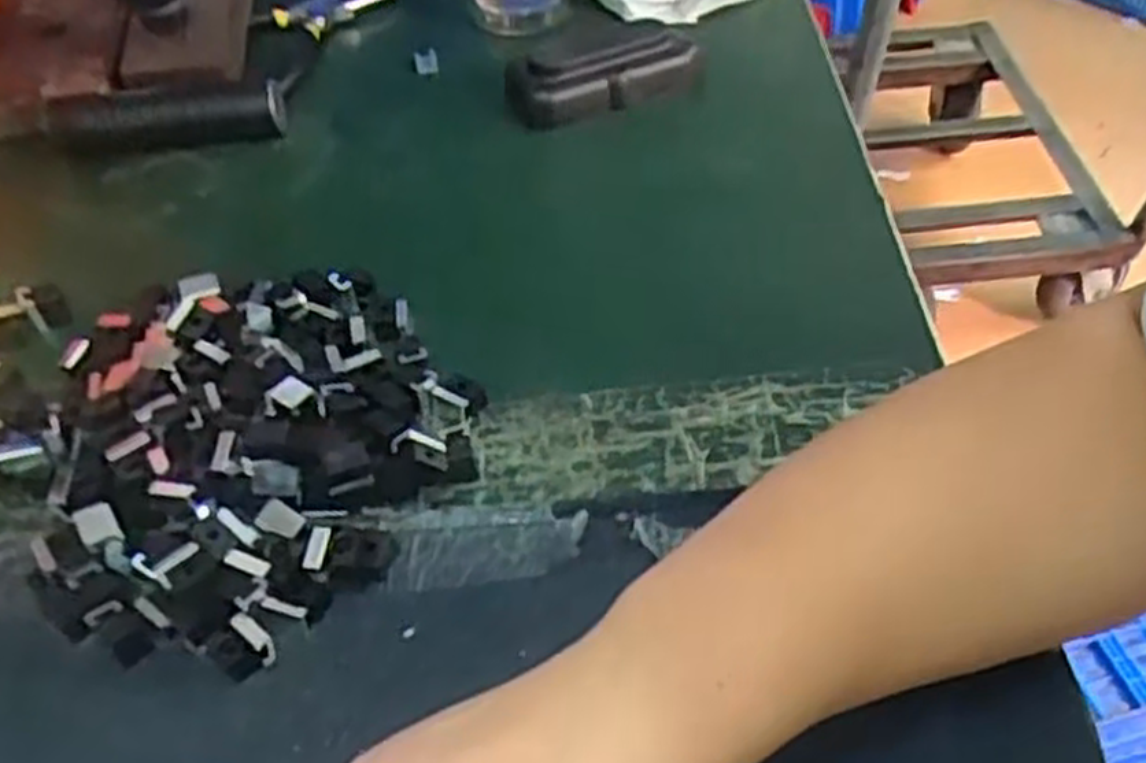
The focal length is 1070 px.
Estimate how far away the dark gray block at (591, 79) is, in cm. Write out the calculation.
Edge pixels: (507, 101), (698, 51)
True span ≈ 10.8 cm
Span in the image = √((698 - 507)² + (101 - 51)²) = 197 px
Distance from the camera = focal length · true span / span in the image = 1070 · 10.8 / 197 = 58.7 cm
